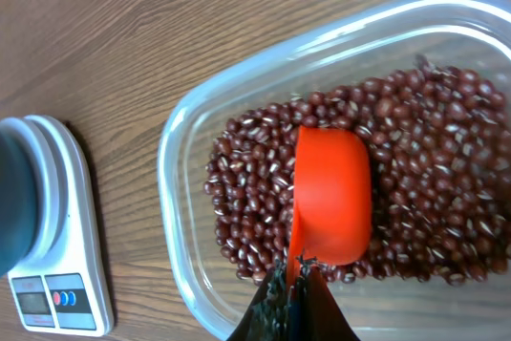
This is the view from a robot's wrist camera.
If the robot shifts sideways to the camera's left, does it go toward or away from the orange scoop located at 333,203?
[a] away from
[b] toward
[a] away from
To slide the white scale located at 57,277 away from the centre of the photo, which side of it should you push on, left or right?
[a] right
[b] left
[a] right
